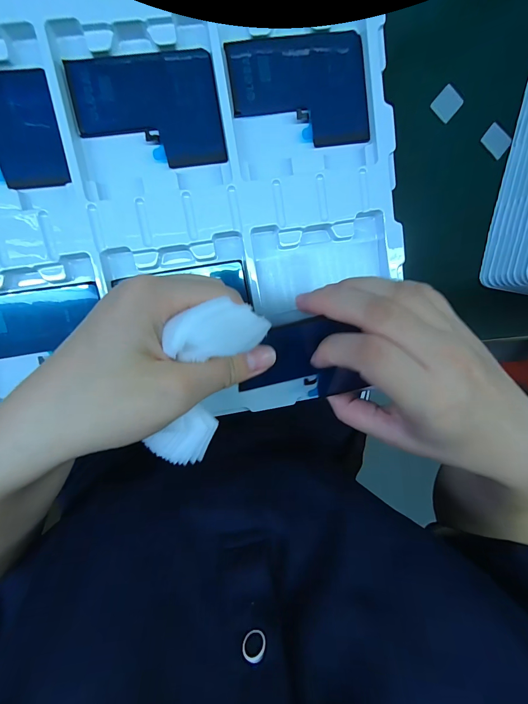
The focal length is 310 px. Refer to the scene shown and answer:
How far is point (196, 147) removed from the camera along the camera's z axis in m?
0.207

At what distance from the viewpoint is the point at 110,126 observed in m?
0.199

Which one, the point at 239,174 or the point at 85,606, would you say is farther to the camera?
the point at 239,174

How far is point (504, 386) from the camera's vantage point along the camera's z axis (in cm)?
17.3

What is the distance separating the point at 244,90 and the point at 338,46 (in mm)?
68

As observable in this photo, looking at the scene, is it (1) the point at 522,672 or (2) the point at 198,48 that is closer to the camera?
(1) the point at 522,672

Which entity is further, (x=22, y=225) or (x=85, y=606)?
(x=22, y=225)

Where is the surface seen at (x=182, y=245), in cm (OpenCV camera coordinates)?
(-5.5, -7.2, 21.2)

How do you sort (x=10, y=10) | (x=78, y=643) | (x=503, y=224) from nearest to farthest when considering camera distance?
(x=78, y=643) → (x=10, y=10) → (x=503, y=224)

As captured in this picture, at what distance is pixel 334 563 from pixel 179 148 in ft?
0.891

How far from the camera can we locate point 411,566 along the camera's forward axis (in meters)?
0.192

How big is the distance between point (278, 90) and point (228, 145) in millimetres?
51

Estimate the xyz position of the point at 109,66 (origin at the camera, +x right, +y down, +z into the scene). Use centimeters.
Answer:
(-9.7, -17.8, 19.6)

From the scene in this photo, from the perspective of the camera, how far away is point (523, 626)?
0.551ft

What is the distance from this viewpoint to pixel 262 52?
20.3 cm

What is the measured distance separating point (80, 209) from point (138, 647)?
0.788 feet

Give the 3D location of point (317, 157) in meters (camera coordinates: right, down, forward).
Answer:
(0.037, -0.134, 0.217)

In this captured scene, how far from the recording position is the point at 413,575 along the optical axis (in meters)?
0.186

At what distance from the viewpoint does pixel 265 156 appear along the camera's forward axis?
0.701ft

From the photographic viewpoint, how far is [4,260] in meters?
0.200

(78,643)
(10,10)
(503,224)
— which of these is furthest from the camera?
(503,224)

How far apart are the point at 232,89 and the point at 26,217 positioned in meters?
0.155

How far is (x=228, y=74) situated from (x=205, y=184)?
6.8 centimetres
